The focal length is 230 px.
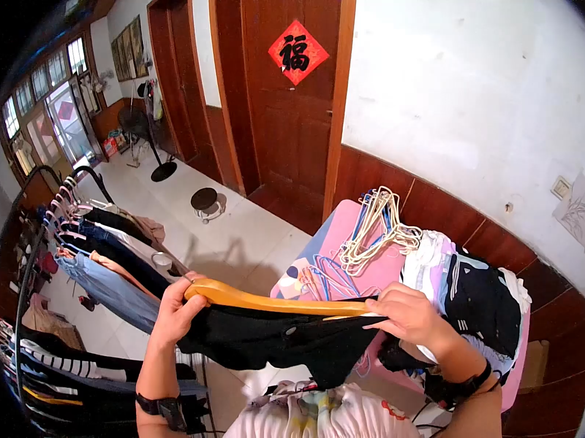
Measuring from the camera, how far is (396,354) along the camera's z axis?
57.4cm

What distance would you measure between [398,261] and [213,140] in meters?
1.765

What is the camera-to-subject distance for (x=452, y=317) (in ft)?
1.628

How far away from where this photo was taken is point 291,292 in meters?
0.769

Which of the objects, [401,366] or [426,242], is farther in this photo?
[426,242]

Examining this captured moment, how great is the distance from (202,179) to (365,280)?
2.304 meters

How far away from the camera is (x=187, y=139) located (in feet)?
7.544

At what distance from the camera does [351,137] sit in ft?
3.341

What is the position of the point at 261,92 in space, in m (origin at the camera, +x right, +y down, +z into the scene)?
(-0.256, -0.964, 1.507)

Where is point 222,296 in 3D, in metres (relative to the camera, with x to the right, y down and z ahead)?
(-0.092, 0.100, 0.270)

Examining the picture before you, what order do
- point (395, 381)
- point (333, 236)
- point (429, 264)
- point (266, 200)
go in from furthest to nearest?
1. point (266, 200)
2. point (333, 236)
3. point (429, 264)
4. point (395, 381)

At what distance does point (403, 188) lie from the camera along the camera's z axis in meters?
0.984

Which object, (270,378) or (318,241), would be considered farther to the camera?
(270,378)

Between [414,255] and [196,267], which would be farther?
[196,267]

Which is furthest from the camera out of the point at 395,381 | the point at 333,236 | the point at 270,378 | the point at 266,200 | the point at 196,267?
the point at 266,200

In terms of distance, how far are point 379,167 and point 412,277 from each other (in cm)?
56.2

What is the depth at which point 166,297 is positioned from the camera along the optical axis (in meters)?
0.275

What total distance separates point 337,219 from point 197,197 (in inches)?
57.23

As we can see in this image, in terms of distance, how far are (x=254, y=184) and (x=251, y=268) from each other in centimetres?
80.6

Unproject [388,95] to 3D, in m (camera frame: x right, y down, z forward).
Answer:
(0.357, -0.488, 0.715)

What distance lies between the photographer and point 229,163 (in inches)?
75.41

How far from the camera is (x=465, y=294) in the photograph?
57.2cm

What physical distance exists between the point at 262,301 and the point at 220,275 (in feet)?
5.214
